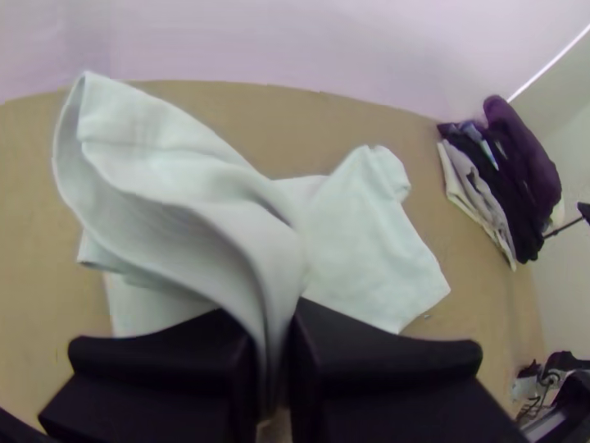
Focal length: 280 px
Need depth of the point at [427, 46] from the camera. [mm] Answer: 529 mm.
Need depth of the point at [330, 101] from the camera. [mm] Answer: 459 mm.
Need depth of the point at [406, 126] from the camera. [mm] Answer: 542 mm.
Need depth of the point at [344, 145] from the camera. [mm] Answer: 422 mm.
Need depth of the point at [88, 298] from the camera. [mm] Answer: 200 mm.
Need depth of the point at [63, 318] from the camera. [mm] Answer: 180 mm.
